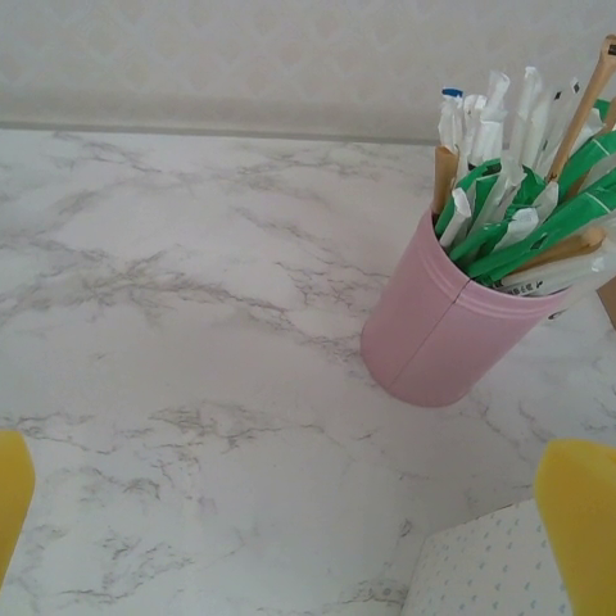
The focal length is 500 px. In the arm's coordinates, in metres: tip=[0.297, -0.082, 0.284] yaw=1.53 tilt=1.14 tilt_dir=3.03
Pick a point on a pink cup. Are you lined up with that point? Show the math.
Pink cup: at (439, 327)
Spot straight below the gripper: (217, 601)
Offset right in the picture ≈ 0.129 m
Offset up in the picture ≈ 0.153 m
Picture right, in the arm's axes = (cos(yaw), sin(yaw)) = (cos(1.53), sin(1.53)) = (0.041, 0.999)
Picture up, in the arm's axes = (-sin(yaw), cos(yaw)) = (-0.999, 0.041)
Move = offset right × picture right + offset up × picture up = 0.129 × (0.041, 0.999) + 0.153 × (-0.999, 0.041) = (-0.148, 0.135) m
Target = tip + move = (0.297, -0.082) + (-0.148, 0.135) = (0.149, 0.053) m
Length of the move = √((-0.148)² + 0.135²) = 0.200 m
Lined up (within 0.02 m)? 0.200 ≥ 0.02, so no
